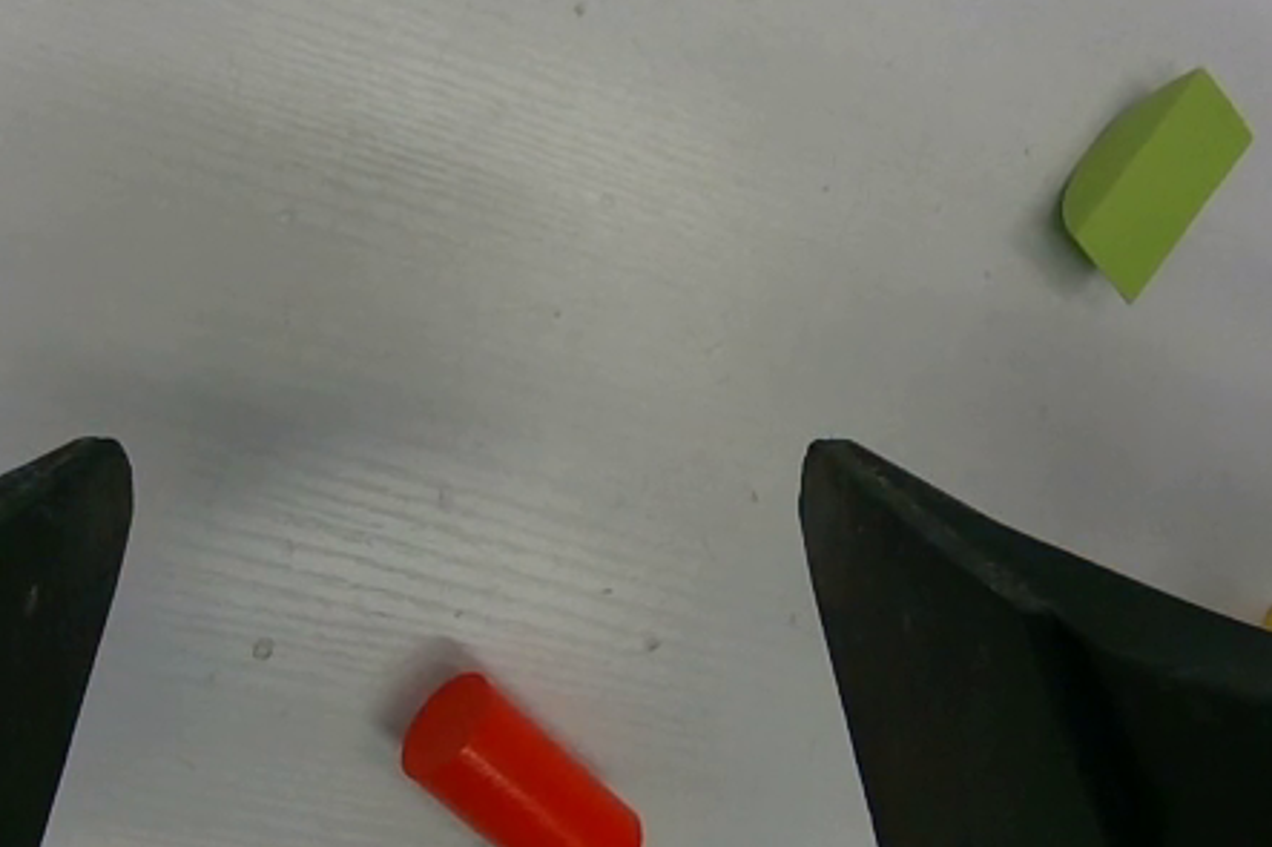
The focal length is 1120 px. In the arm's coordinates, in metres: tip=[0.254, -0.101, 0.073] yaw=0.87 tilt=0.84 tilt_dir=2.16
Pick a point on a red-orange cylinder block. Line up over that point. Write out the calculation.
Red-orange cylinder block: pixel (475, 750)
Spot straight below the gripper: (353, 443)
Error right in the picture ≈ 0.021 m
Error up in the picture ≈ -0.058 m
Picture right, in the arm's axes = (cos(yaw), sin(yaw)) = (cos(0.87), sin(0.87)) = (0.645, 0.764)
Picture up, in the arm's axes = (-sin(yaw), cos(yaw)) = (-0.764, 0.645)
Move = error right · picture right + error up · picture up = 0.021 · (0.645, 0.764) + (-0.058) · (-0.764, 0.645) = (0.058, -0.021) m
Target = tip + move = (0.254, -0.101) + (0.058, -0.021) = (0.312, -0.122) m
Distance to move = √(0.058² + (-0.021)²) = 0.062 m
Lined up to begin with (within 0.02 m)? 0.062 ≥ 0.02, so no
